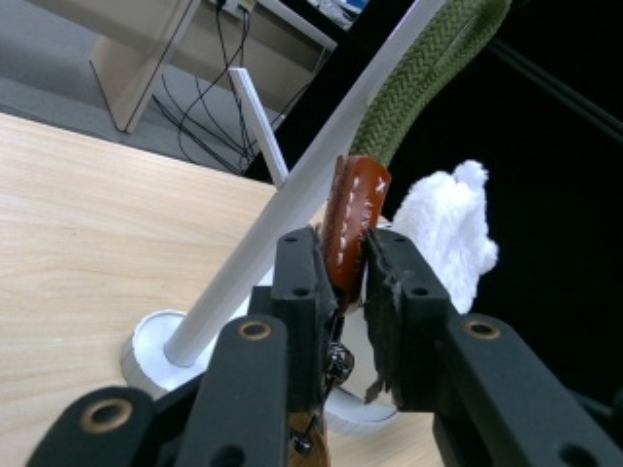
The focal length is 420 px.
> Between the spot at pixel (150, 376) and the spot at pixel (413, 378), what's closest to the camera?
Should be the spot at pixel (413, 378).
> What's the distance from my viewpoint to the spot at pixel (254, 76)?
It's about 141.7 cm away.
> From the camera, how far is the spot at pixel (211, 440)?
Somewhere near 4.9 cm.
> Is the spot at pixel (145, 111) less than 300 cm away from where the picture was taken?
yes
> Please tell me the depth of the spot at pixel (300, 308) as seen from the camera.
It's roughly 7.5 cm from the lens.
